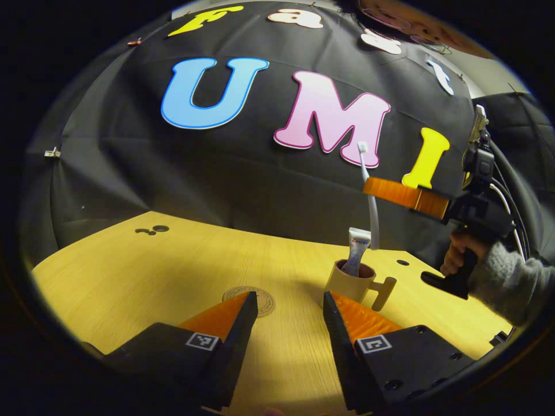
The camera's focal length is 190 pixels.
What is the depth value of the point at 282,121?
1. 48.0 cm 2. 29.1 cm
1
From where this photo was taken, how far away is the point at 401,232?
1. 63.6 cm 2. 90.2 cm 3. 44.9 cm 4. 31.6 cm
1
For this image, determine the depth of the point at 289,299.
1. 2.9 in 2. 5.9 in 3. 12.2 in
3
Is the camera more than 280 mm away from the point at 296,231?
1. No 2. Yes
2
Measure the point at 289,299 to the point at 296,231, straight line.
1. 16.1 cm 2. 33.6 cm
2
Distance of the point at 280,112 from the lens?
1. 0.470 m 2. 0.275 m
1
